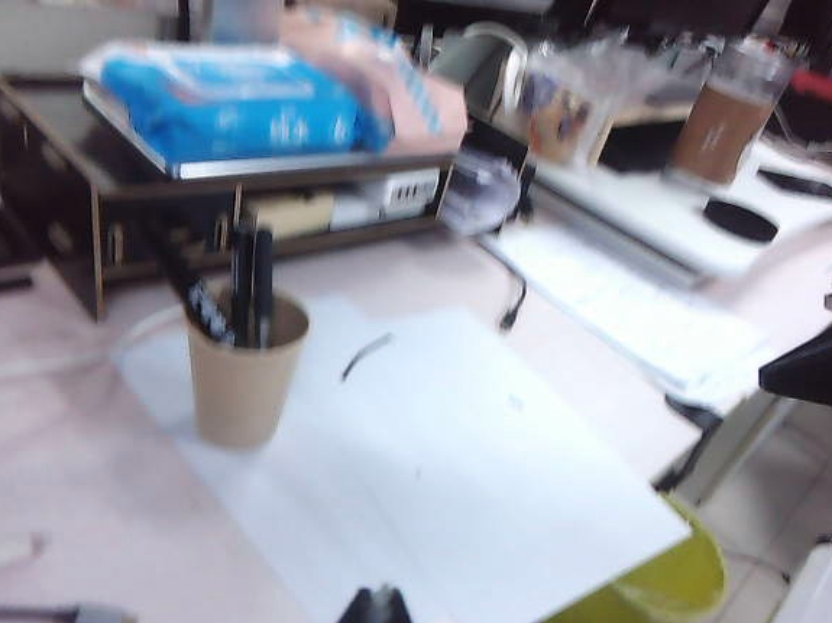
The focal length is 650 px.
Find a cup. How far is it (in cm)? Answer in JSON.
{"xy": [239, 382], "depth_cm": 39.1}
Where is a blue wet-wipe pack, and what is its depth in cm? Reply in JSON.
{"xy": [200, 101], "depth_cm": 47.7}
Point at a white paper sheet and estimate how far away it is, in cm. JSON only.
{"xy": [436, 476], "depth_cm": 46.6}
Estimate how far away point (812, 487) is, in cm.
175.4
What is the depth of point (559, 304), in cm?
71.6
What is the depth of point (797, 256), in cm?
103.9
